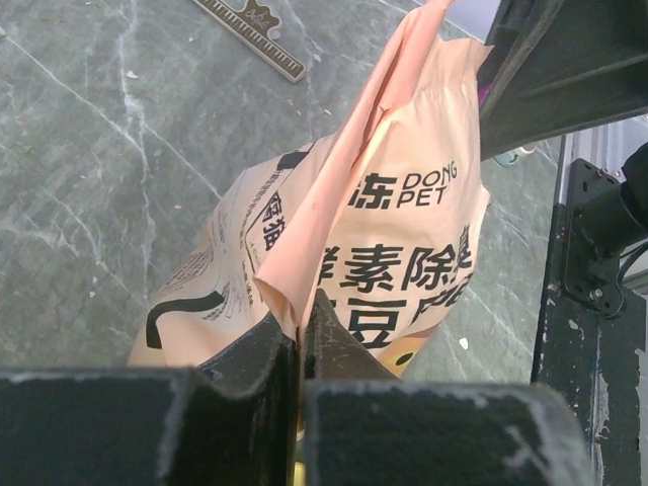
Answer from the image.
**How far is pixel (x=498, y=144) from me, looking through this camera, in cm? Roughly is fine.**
20 cm.

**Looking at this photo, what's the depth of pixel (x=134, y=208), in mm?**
347 mm.

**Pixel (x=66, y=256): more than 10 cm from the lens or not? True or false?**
True.

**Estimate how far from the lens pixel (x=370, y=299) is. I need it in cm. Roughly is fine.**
16 cm.

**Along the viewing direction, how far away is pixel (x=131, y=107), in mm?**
384 mm.

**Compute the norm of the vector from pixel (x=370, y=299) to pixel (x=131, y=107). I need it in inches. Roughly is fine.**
13 in.

